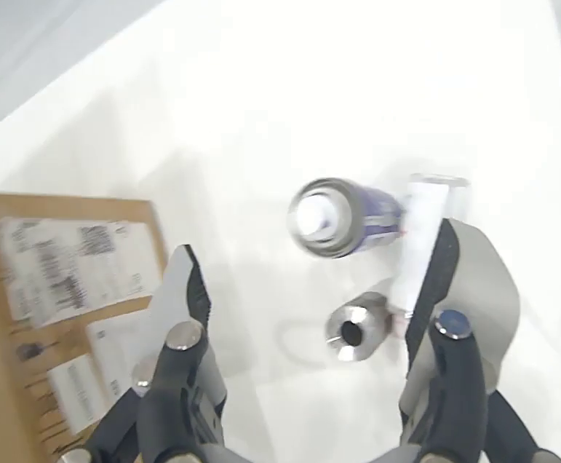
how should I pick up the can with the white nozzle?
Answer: grip the body, avoid pressing the nozzle
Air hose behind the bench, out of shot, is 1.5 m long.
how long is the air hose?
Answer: 1.5 m
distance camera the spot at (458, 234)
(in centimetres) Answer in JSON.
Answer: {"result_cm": 9.3}
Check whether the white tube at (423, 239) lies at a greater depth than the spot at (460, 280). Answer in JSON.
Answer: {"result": true}
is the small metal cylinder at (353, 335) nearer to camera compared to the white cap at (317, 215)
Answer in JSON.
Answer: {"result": false}
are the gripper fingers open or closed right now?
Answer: open
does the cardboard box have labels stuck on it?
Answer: yes
